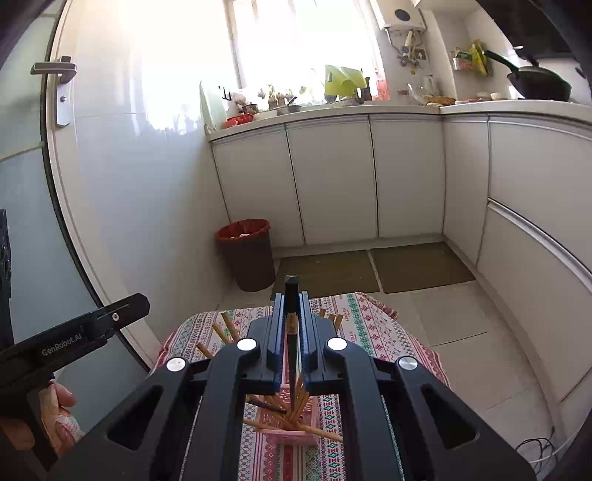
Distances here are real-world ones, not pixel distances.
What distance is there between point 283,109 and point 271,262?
0.926m

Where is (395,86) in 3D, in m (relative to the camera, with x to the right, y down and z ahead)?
(0.726, -1.115, 1.199)

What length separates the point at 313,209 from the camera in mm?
1159

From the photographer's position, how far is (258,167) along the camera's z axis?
1.086 metres

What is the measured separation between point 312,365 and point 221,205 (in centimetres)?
118.8

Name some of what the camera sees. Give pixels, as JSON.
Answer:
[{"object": "dark chopstick", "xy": [292, 355]}]

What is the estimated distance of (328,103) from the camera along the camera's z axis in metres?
1.373

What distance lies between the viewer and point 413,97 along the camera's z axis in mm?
1089

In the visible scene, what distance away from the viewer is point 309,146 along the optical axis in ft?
3.312

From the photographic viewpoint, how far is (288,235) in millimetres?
1245

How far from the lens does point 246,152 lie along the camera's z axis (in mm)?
1059

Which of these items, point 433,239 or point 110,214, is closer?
point 110,214

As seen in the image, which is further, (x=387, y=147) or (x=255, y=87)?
(x=255, y=87)

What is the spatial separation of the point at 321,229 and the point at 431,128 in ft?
2.633

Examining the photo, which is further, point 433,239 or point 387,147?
point 433,239

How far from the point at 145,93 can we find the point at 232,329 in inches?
32.57

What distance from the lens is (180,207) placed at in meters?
0.808

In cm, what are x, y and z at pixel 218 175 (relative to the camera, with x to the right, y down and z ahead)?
(-39.4, -36.5, 113.2)
